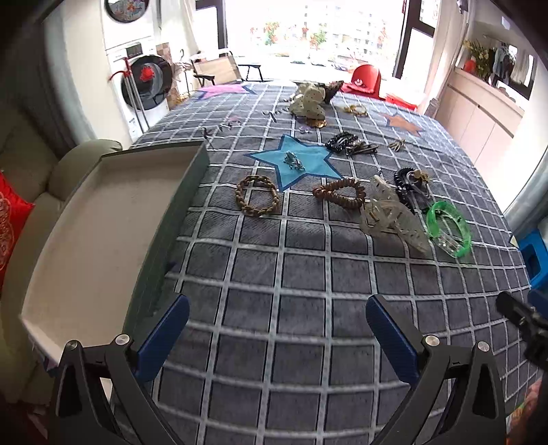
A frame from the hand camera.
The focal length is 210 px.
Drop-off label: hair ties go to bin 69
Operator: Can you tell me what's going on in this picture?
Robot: A dark gripper reaches over a grey checked cloth scattered with hair ties and cloth stars, with an open container on the left and a washing machine in the background.
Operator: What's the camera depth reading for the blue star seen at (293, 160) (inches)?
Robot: 10.7
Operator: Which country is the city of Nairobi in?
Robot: Kenya
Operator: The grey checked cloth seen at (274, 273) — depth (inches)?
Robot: 7.1
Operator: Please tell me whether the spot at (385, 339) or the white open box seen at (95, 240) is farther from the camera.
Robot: white open box seen at (95, 240)
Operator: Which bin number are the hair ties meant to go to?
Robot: Bin 69
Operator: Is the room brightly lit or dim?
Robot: It is brightly lit, with daylight coming in from the far end of the room.
